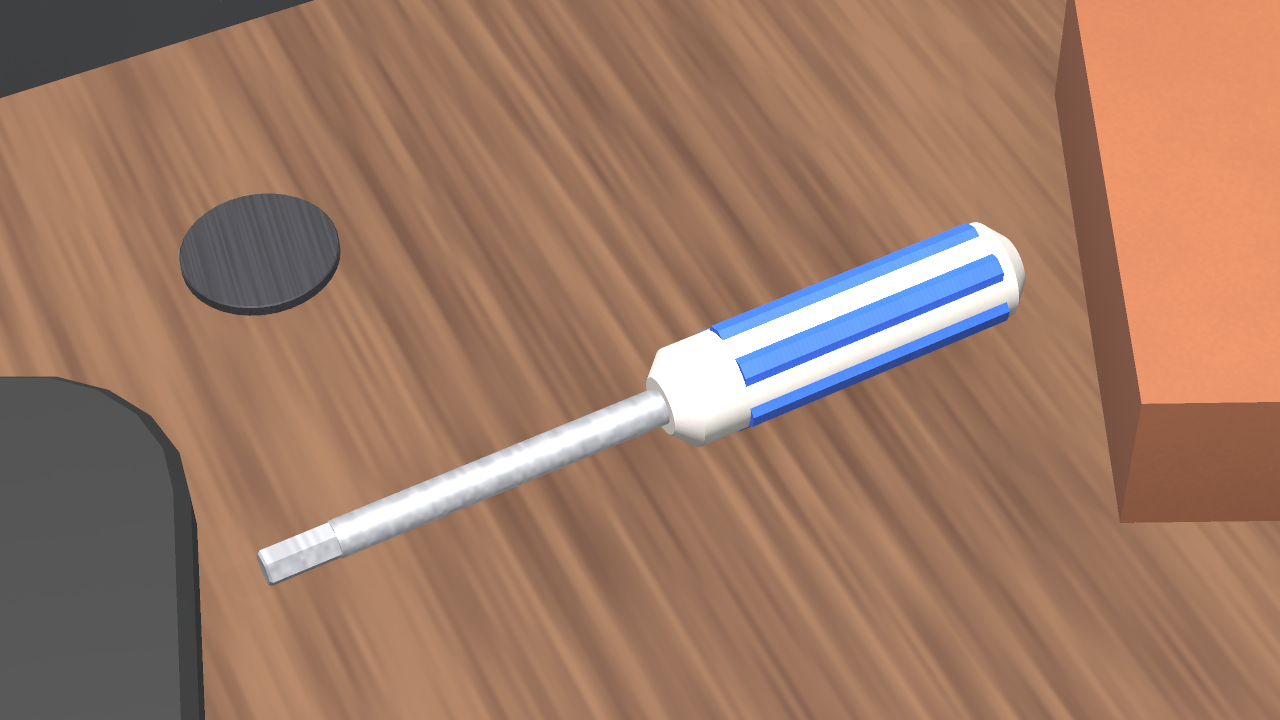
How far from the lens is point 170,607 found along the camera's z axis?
1.105 feet

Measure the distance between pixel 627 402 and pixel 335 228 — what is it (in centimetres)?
6.1

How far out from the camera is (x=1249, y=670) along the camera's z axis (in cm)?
33.9

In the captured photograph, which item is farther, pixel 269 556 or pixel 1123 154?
pixel 1123 154

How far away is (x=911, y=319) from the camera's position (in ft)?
1.196

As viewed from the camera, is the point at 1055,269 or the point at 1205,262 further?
the point at 1055,269

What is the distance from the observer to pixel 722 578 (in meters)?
0.351

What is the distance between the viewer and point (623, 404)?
0.358 meters

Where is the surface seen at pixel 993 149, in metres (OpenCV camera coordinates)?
(0.054, -0.032, 0.404)

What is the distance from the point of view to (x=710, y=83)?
1.361 feet

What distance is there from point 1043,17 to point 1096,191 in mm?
61

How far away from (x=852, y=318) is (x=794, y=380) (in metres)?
0.012

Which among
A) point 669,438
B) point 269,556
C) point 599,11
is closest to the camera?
point 269,556

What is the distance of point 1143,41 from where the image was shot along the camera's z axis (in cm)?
38.3

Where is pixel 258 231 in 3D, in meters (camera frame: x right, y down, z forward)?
(-0.056, -0.019, 0.392)

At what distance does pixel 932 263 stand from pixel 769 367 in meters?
0.029

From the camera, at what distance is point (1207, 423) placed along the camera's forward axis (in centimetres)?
34.0

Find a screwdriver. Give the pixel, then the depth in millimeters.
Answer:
[725,378], 356 millimeters
